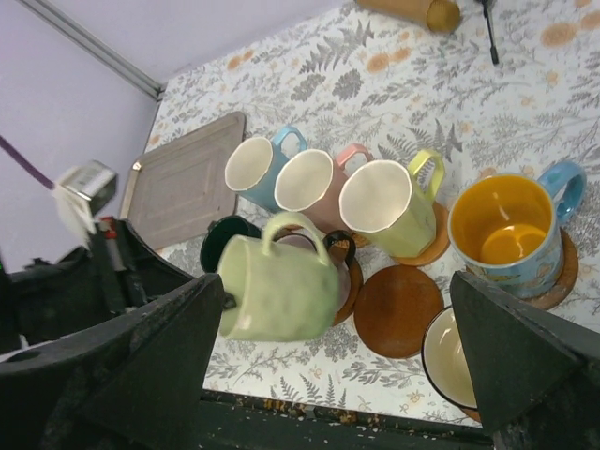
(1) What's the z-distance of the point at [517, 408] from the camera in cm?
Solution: 9.1 centimetres
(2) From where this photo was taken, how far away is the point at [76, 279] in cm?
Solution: 32.0 centimetres
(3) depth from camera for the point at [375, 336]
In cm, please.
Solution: 46.6 centimetres
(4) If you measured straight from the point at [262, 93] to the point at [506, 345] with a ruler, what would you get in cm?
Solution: 78.0 centimetres
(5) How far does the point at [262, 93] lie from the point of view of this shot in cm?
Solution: 81.0 centimetres
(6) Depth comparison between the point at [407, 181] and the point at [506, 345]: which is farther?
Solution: the point at [407, 181]
